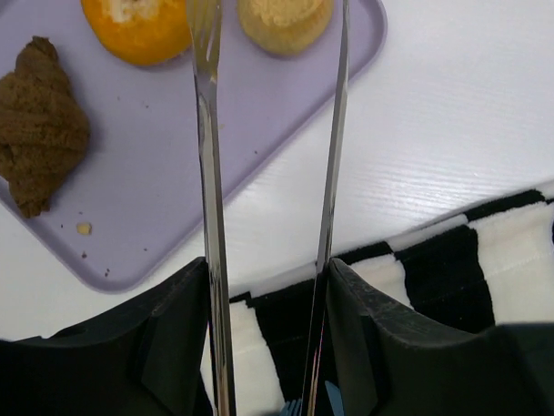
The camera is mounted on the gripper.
(1) If someone looks at a mirrored copy of this photo, which side, right or left, should they search for the dark brown pastry at column 39, row 126?
A) left
B) right
Solution: B)
(2) If the dark brown pastry at column 39, row 126 slid straight away from the gripper, which way would it move across this image, right or left?
A) left
B) right
Solution: A)
